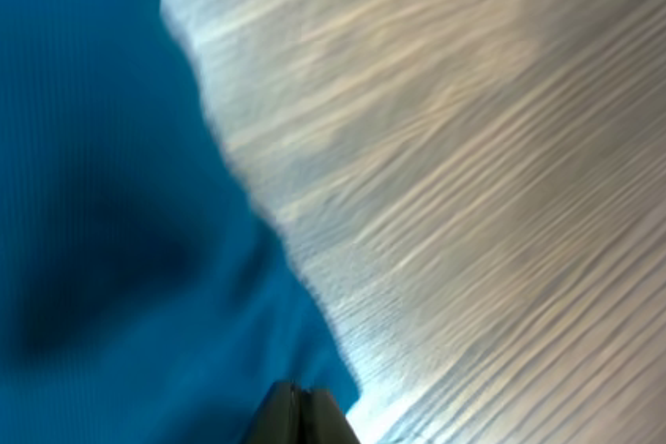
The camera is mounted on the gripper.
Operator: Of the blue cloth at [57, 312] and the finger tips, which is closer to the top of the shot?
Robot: the blue cloth at [57, 312]
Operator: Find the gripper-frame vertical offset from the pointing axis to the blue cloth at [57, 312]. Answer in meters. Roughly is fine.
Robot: 0.03 down
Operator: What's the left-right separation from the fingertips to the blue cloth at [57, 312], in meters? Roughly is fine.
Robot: 0.08 left
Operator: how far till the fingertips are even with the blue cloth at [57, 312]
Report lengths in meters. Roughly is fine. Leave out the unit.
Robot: 0.07
